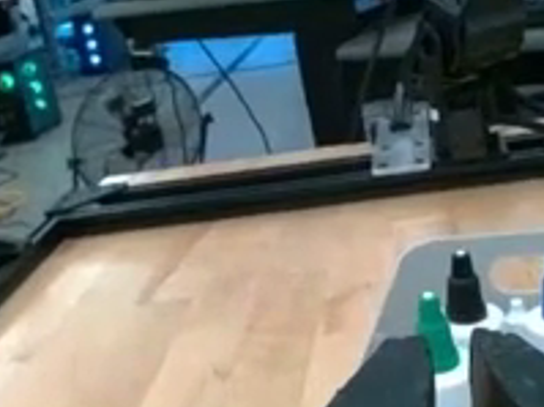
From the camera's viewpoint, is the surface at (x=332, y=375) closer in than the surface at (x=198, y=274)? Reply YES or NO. YES
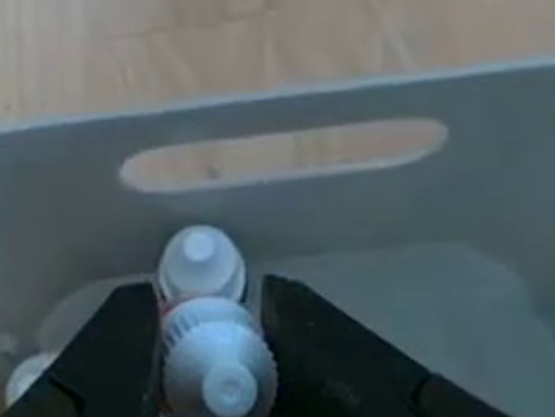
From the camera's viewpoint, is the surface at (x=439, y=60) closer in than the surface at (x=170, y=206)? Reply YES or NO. NO
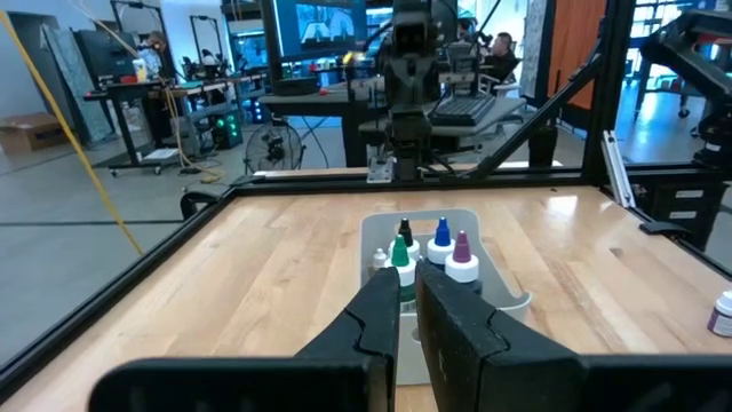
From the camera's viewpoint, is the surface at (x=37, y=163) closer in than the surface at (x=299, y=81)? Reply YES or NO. NO
